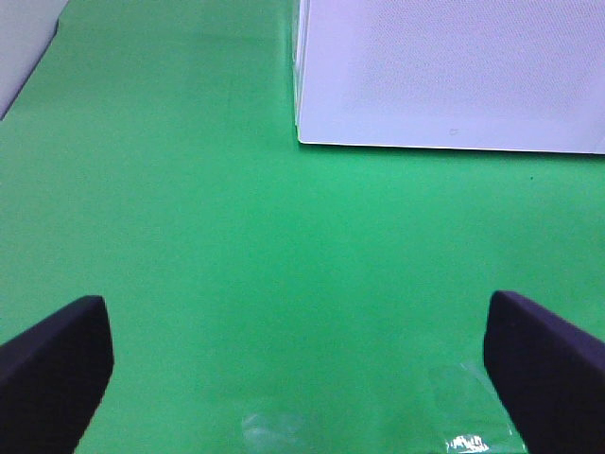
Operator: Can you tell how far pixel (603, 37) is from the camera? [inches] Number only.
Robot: 17.2
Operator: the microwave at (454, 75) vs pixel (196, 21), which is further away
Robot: pixel (196, 21)
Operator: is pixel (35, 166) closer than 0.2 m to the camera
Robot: no
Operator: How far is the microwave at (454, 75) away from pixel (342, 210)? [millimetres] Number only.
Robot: 174
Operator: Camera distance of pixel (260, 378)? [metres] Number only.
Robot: 0.359
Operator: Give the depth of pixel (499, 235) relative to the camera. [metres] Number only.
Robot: 0.465
